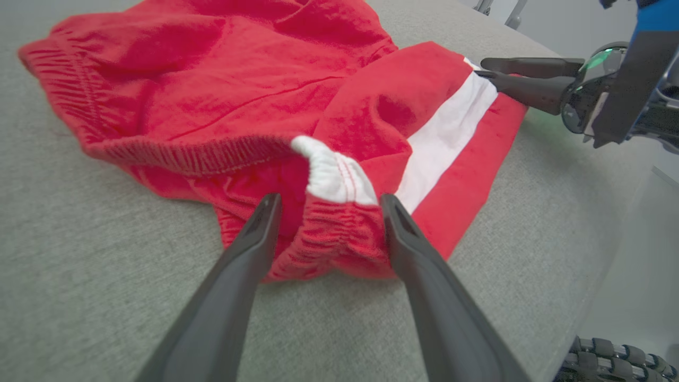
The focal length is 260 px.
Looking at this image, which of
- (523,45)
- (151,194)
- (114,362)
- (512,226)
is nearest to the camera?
(114,362)

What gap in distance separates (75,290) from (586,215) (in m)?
0.302

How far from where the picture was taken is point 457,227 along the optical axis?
0.145 m

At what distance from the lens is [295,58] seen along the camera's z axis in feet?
0.676

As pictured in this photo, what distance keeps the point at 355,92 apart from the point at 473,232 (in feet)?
0.360

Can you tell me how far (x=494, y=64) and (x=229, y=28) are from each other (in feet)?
0.816

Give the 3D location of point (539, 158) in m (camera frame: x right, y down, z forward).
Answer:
(0.167, -0.024, 0.214)

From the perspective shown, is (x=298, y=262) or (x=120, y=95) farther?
(x=120, y=95)

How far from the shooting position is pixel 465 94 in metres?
0.196

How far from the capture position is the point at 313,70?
20.0cm

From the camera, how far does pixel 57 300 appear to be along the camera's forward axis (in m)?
0.092

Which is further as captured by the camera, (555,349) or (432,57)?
(432,57)

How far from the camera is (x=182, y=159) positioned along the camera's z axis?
11.7 centimetres

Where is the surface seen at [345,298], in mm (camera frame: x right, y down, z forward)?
(3, 51, 119)

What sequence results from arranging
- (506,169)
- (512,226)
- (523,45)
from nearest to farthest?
1. (512,226)
2. (506,169)
3. (523,45)

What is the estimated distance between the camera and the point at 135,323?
0.311ft

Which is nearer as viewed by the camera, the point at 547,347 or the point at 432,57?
the point at 547,347

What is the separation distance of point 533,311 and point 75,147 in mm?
252

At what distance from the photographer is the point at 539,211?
0.180m

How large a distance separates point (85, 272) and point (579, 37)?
1327 millimetres

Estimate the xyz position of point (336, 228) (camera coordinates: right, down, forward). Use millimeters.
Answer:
(-1, 15, 95)

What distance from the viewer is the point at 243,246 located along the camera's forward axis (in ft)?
0.251
